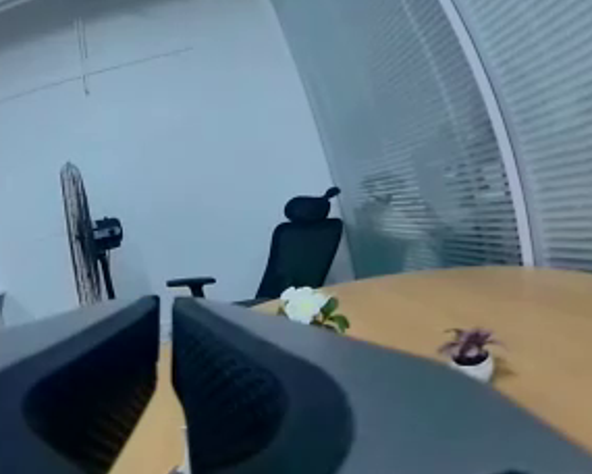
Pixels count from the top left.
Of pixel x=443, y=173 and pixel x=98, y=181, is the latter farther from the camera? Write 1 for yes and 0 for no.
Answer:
1
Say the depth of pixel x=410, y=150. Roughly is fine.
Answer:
1.1 m.
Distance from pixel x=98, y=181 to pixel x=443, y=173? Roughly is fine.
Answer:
1.8 m.
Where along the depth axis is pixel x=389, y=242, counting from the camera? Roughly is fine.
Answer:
1.5 m.
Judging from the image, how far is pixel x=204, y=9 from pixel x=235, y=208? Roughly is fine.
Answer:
1.4 m.
